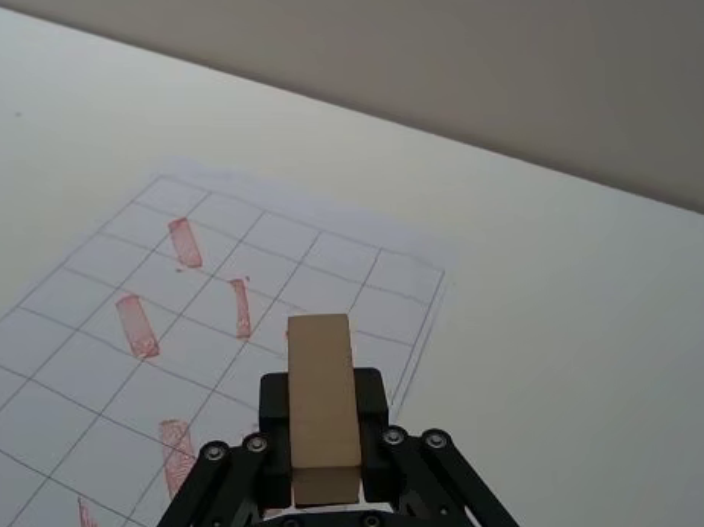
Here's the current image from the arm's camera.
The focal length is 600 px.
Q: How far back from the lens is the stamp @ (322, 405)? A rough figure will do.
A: 16 cm
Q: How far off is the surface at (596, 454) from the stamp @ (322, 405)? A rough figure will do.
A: 17 cm
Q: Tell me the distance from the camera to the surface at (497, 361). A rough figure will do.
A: 30 cm
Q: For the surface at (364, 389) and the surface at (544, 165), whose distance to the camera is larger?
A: The surface at (544, 165)
